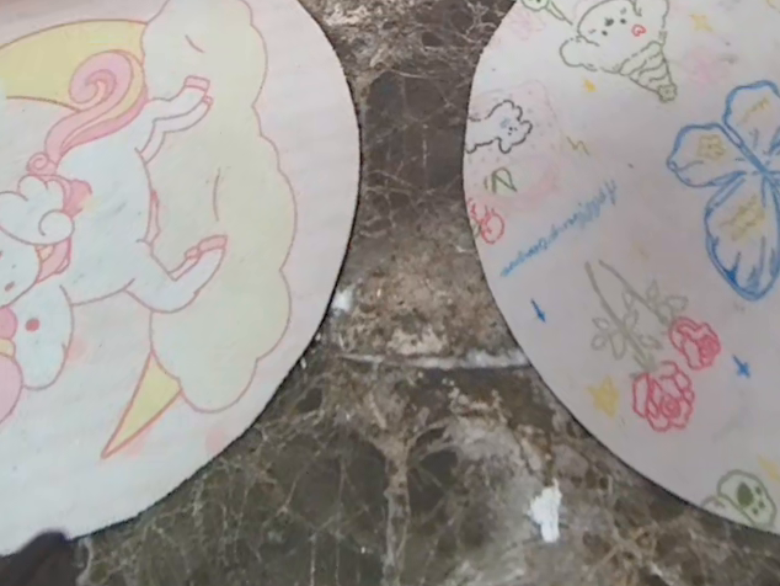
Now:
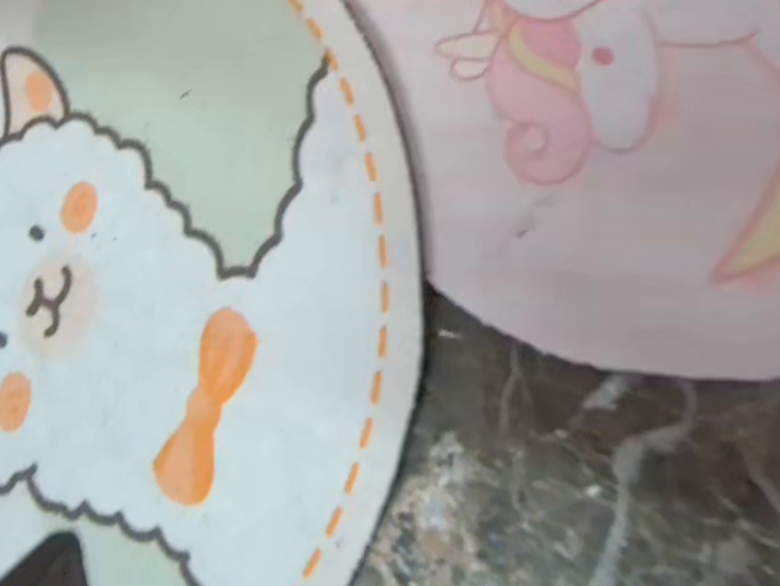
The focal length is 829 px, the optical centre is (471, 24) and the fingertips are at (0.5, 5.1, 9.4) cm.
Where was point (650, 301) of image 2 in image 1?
[60, 487]
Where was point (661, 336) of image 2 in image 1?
[68, 511]
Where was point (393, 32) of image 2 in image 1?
out of view
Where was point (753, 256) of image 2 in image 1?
[128, 431]
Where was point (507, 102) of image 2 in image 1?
out of view
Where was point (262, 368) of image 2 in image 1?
out of view
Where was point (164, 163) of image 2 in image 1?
out of view
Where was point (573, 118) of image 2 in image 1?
[10, 374]
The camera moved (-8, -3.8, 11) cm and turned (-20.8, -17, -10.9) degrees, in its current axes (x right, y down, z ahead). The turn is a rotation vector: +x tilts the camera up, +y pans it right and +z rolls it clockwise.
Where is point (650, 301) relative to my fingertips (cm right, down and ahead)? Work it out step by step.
Same point in image 1: (60, 487)
Lens distortion: small
With the camera's turn undone = (60, 487) rotated by (20.8, 17, 10.9) degrees = (322, 75)
Shift in x = 322 - 650 = -328 px
Pixels from centre = 322 - 471 = -149 px
Depth = (focal length * move right - pixels from centre * move ahead) / shift = (829 * (-8) - (-149) * 11) / (-328) = (-6632 - (-1639)) / (-328) = -4993 / (-328) = 15.2 cm
Right of the camera ~ 3.3 cm
Down from the camera ~ 4.7 cm
Offset = (right, down, depth) - fingertips = (3.3, 4.7, 15.2) - (0.5, 5.1, 9.4) = (2.8, -0.4, 5.8) cm
Would closing now pinch that exact spot? no
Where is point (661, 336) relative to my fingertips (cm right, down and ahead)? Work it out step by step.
Same point in image 1: (68, 511)
Lens distortion: small
With the camera's turn undone = (68, 511) rotated by (20.8, 17, 10.9) degrees = (327, 94)
Shift in x = 327 - 661 = -334 px
Pixels from centre = 327 - 471 = -144 px
Depth = (focal length * move right - pixels from centre * move ahead) / shift = (829 * (-8) - (-144) * 11) / (-334) = (-6632 - (-1584)) / (-334) = -5048 / (-334) = 15.1 cm
Right of the camera ~ 3.5 cm
Down from the camera ~ 5.3 cm
Offset = (right, down, depth) - fingertips = (3.5, 5.3, 15.1) - (0.5, 5.1, 9.4) = (3.0, 0.2, 5.7) cm
Would closing now pinch that exact spot? no
